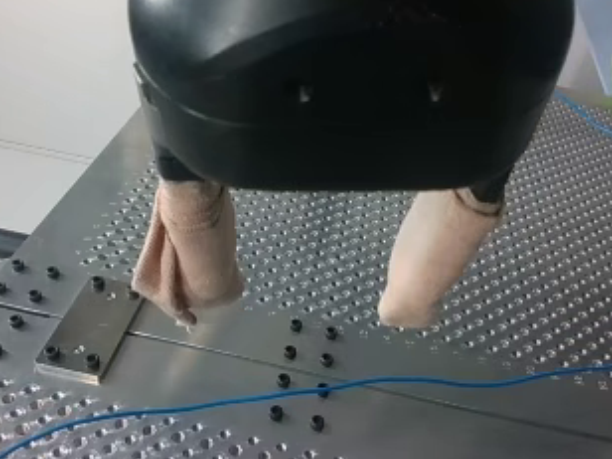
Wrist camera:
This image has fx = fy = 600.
Seen from the camera, which is farther off, point 436,406 or point 110,134?
Point 110,134.
What depth does the camera see point 82,255 at?
53.6 centimetres.
how far away is point 261,442 from the camera in this shot
41.4 centimetres.
Determine the distance from point 239,316 to point 16,128.
159.1 centimetres.
At what distance from the camera does point 239,316 appear?
50.6 centimetres.
Out of point 243,358 and point 16,128, which is closer in?
Point 243,358.
